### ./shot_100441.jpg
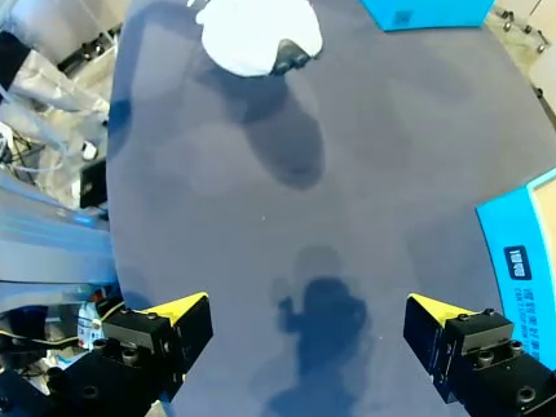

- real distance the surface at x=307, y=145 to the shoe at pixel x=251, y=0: 10.6 inches
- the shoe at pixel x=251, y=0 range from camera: 7.3 inches
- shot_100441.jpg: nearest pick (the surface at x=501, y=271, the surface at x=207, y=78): the surface at x=501, y=271
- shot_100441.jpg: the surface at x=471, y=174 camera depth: 15.0 inches
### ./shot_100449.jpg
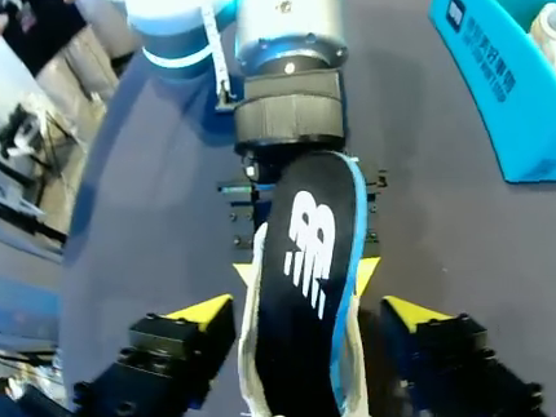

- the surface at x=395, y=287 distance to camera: 9.2 inches
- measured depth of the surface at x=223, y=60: 8.2 inches
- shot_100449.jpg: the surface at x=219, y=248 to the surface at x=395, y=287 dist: 7.3 inches
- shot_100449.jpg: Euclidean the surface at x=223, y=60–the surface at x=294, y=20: 2.9 inches
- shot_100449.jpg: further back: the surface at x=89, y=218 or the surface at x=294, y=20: the surface at x=89, y=218
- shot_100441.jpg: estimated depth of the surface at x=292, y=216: 16.3 inches
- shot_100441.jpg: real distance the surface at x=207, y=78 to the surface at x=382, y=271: 18.9 inches
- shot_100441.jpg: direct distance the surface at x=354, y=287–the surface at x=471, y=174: 11.0 inches
